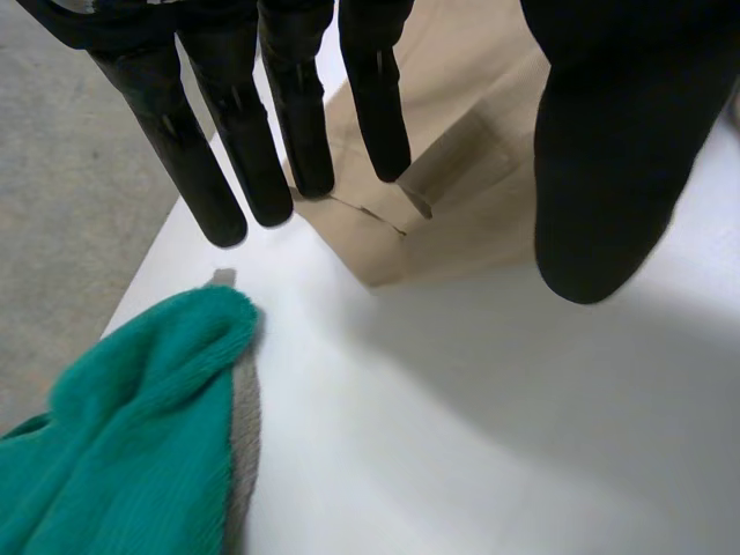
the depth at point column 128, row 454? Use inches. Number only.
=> 9.7
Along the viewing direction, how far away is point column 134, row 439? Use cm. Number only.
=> 25.2
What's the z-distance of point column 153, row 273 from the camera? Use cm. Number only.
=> 51.1
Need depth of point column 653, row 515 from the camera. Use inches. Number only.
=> 5.0
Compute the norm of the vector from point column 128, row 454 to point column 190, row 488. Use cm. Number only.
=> 4.4
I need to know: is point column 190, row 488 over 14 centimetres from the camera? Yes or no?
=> Yes
